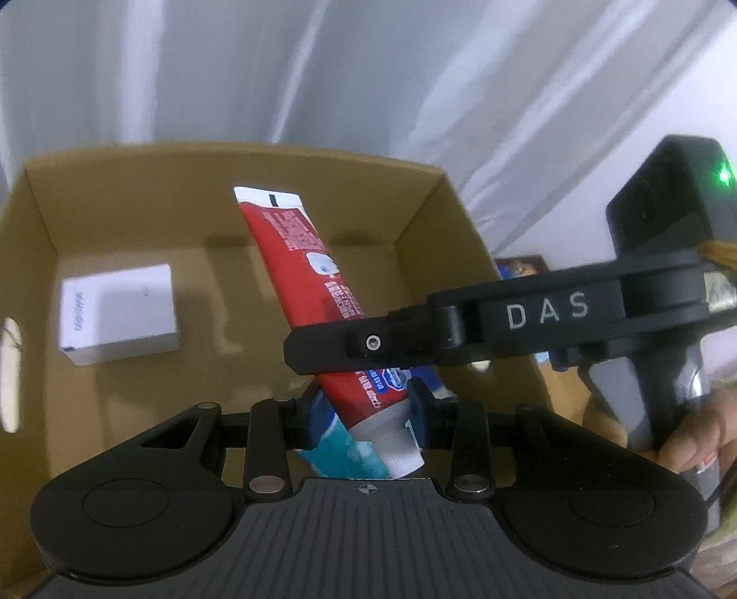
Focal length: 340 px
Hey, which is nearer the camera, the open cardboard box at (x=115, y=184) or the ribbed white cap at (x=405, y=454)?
the ribbed white cap

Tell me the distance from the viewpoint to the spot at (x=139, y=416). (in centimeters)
roughly 20 centimeters

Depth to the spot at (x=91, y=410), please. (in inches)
roughly 7 inches

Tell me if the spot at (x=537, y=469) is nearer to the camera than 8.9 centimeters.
yes

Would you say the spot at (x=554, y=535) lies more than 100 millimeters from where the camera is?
no

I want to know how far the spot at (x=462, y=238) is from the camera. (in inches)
roughly 11 inches

